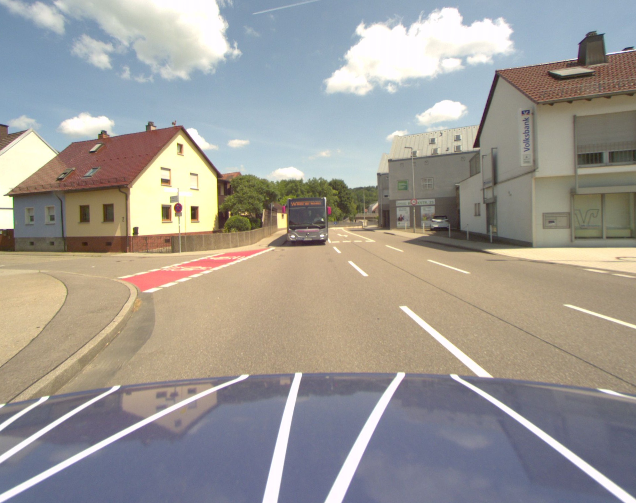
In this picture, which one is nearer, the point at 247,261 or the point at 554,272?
the point at 554,272

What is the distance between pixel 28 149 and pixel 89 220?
44.3 ft

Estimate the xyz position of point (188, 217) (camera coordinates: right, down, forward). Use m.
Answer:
(-10.41, -2.72, 23.38)

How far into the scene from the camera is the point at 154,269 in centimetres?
1165

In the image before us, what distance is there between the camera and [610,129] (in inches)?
490

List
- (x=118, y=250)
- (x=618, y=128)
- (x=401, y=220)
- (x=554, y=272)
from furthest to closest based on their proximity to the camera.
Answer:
(x=401, y=220) > (x=118, y=250) > (x=618, y=128) > (x=554, y=272)

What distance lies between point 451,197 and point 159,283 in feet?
109

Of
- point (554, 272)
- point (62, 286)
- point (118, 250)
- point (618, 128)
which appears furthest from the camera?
point (118, 250)

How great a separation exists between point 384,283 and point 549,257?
7.98 metres

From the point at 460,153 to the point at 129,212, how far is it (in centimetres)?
3252

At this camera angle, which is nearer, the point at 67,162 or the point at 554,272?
the point at 554,272

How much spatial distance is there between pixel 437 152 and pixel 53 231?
125 feet

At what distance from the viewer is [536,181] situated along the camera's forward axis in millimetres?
13411

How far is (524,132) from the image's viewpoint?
13135 mm

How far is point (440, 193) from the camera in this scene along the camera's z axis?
114 ft

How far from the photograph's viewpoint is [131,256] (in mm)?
18209

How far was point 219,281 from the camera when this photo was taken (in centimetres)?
881

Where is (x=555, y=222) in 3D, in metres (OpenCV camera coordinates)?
(9.96, -1.30, 13.46)

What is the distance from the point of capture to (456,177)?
111 feet

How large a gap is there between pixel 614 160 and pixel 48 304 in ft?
62.2

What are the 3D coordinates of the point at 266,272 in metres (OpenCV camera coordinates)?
(-1.76, 0.67, 10.07)

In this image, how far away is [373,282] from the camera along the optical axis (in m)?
8.30
